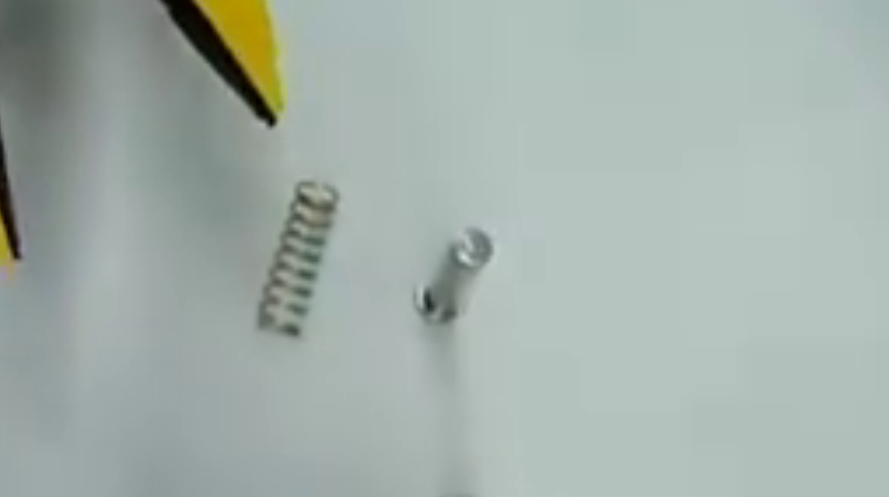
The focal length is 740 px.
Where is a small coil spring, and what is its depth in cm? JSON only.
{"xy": [285, 306], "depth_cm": 24.5}
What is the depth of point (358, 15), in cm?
29.1
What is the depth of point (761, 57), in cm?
30.3
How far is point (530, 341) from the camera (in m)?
0.25
